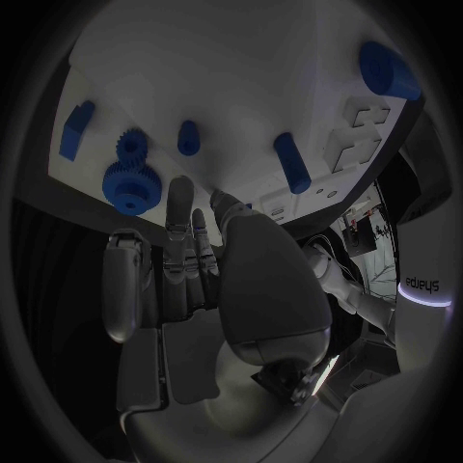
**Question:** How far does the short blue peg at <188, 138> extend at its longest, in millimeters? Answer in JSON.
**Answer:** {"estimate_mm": 18}

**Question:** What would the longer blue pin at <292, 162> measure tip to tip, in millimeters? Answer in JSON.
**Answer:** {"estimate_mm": 40}

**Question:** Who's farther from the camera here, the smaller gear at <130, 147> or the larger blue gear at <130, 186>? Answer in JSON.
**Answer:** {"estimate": "larger blue gear"}

